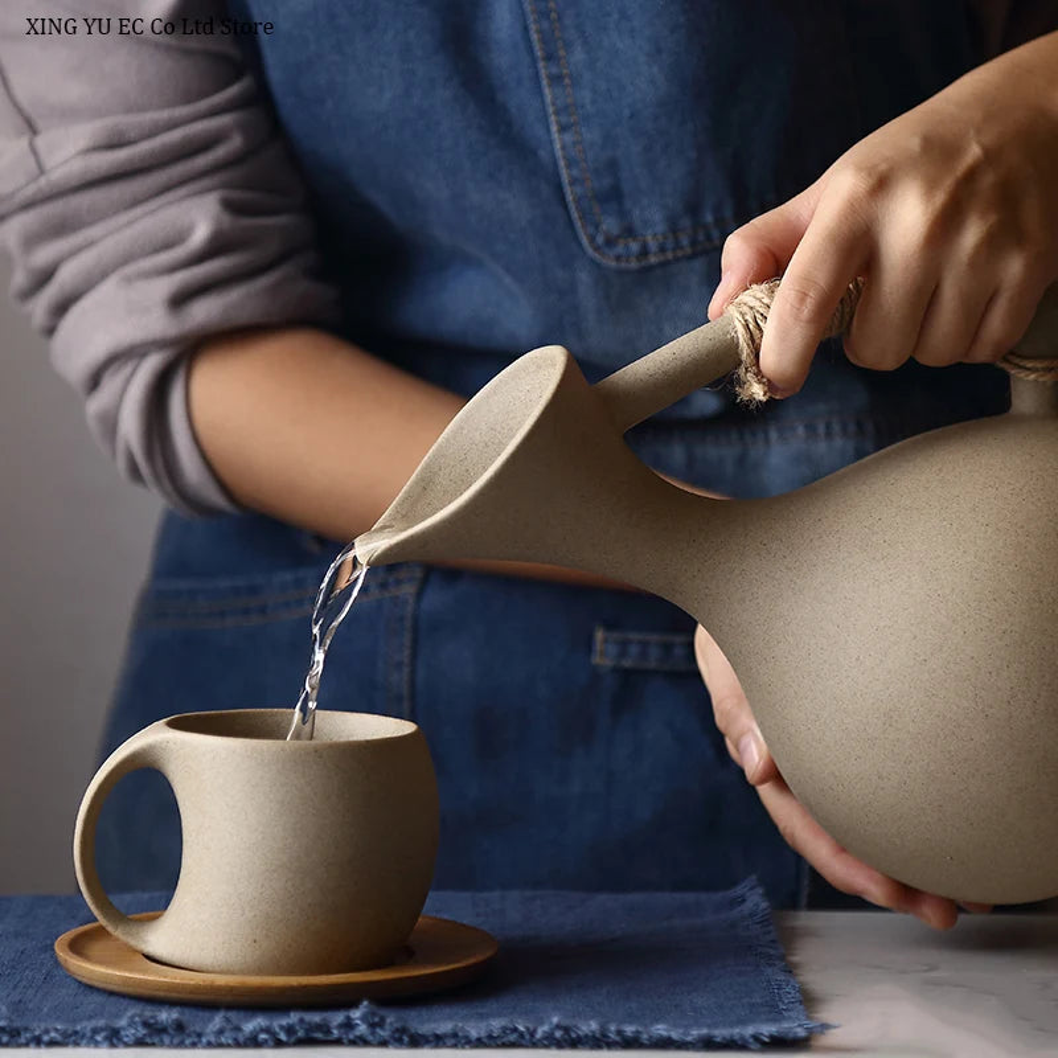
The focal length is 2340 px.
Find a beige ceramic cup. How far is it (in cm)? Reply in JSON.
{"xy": [281, 841], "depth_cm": 76.7}
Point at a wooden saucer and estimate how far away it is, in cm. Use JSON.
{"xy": [167, 983], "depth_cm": 75.8}
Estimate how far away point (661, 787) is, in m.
1.056
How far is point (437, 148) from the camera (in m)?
1.017
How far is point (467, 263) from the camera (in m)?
1.051
